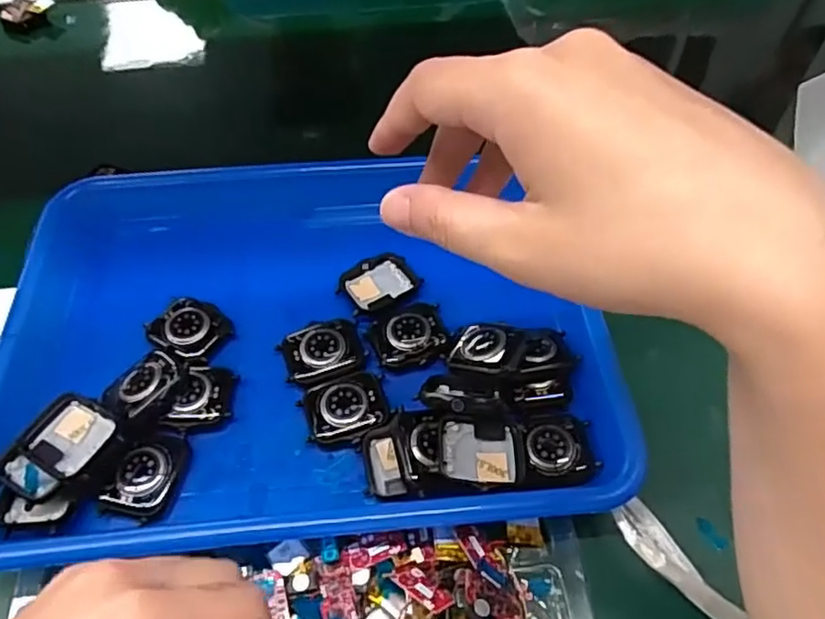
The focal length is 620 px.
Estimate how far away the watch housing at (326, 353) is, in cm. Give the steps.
Edges: (284, 363), (360, 337)
Physical span ≈ 4.4 cm
Span in the image = √((360 - 284)² + (363 - 337)²) = 80 px
Distance = focal length · physical span / span in the image = 620 · 4.4 / 80 = 34.1 cm
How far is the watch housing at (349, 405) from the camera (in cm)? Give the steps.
Edges: (306, 422), (386, 397)
Physical span ≈ 4.4 cm
Span in the image = √((386 - 306)² + (422 - 397)²) = 84 px
Distance = focal length · physical span / span in the image = 620 · 4.4 / 84 = 32.5 cm
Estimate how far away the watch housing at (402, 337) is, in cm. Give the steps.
Edges: (374, 353), (443, 324)
Physical span ≈ 4.2 cm
Span in the image = √((443 - 374)² + (353 - 324)²) = 75 px
Distance = focal length · physical span / span in the image = 620 · 4.2 / 75 = 34.7 cm
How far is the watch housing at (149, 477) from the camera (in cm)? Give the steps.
Edges: (174, 433), (122, 515)
Physical span ≈ 4.8 cm
Span in the image = √((174 - 122)² + (515 - 433)²) = 97 px
Distance = focal length · physical span / span in the image = 620 · 4.8 / 97 = 30.7 cm
